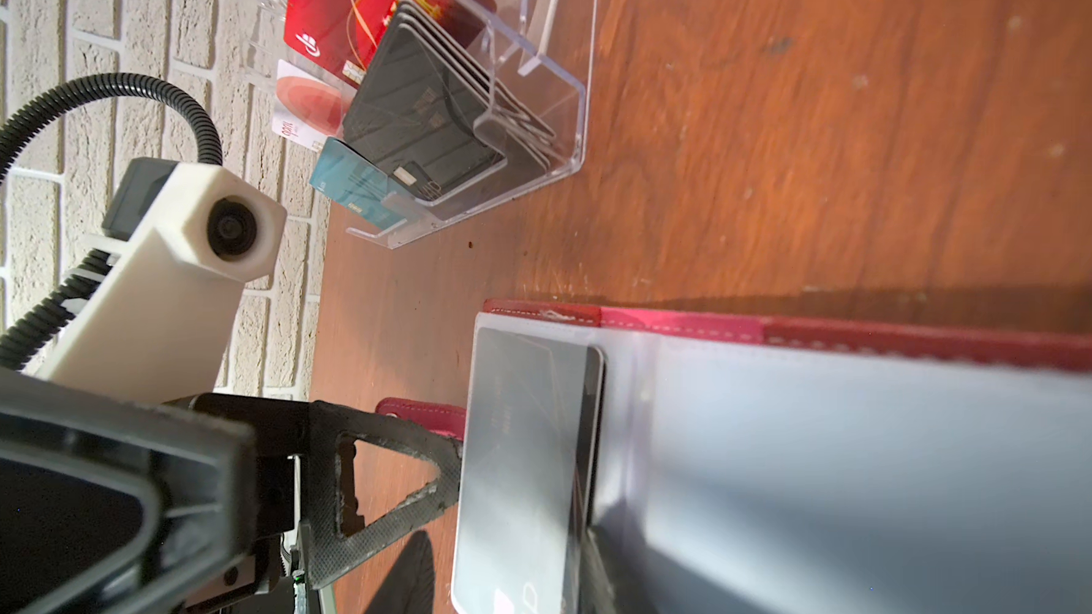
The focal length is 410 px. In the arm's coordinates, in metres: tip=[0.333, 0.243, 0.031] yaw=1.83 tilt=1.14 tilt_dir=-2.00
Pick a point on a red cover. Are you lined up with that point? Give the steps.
Red cover: at (832, 333)
Spot straight below the gripper: (501, 553)
Gap right in the image ≈ 0.060 m
Gap up in the image ≈ 0.042 m
Image right, in the arm's axes = (cos(yaw), sin(yaw)) = (cos(1.83), sin(1.83)) = (-0.256, 0.967)
Image up, in the arm's axes = (-sin(yaw), cos(yaw)) = (-0.967, -0.256)
Move = gap right × image right + gap up × image up = 0.060 × (-0.256, 0.967) + 0.042 × (-0.967, -0.256) = (-0.056, 0.047) m
Target = tip + move = (0.333, 0.243) + (-0.056, 0.047) = (0.277, 0.290) m
Length of the move = √((-0.056)² + 0.047²) = 0.073 m
Lined up (within 0.02 m)? 0.073 ≥ 0.02, so no
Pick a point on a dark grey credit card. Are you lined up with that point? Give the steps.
Dark grey credit card: at (527, 454)
Spot straight below the gripper: (501, 553)
Gap right in the image ≈ -0.011 m (measured parallel to the ground, though from here the point appears right of the landing spot)
Gap up in the image ≈ 0.017 m
Image right, in the arm's axes = (cos(yaw), sin(yaw)) = (cos(1.83), sin(1.83)) = (-0.256, 0.967)
Image up, in the arm's axes = (-sin(yaw), cos(yaw)) = (-0.967, -0.256)
Move = gap right × image right + gap up × image up = -0.011 × (-0.256, 0.967) + 0.017 × (-0.967, -0.256) = (-0.014, -0.015) m
Target = tip + move = (0.333, 0.243) + (-0.014, -0.015) = (0.319, 0.228) m
Length of the move = √((-0.014)² + (-0.015)²) = 0.021 m
Lined up (within 0.02 m)? 0.021 ≥ 0.02, so no
